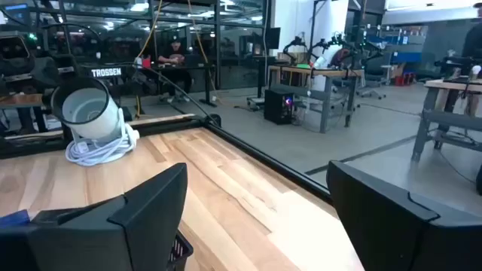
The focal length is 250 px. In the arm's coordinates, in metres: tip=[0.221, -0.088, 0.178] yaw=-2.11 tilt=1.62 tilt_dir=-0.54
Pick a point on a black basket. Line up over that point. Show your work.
Black basket: at (181, 251)
Where the gripper would land: below the image
Gap right in the image ≈ -0.074 m
Gap up in the image ≈ 0.108 m
Image right, in the arm's axes = (cos(yaw), sin(yaw)) = (cos(-2.11), sin(-2.11)) = (-0.513, -0.858)
Image up, in the arm's axes = (-sin(yaw), cos(yaw)) = (0.858, -0.513)
Move = gap right * image right + gap up * image up = -0.074 * (-0.513, -0.858) + 0.108 * (0.858, -0.513) = (0.131, 0.008) m
New position = tip + move = (0.221, -0.088) + (0.131, 0.008) = (0.352, -0.080) m
Length of the move = sqrt(0.131^2 + 0.008^2) = 0.131 m
Already lined up (within 0.02 m)? 0.131 >= 0.02, so no
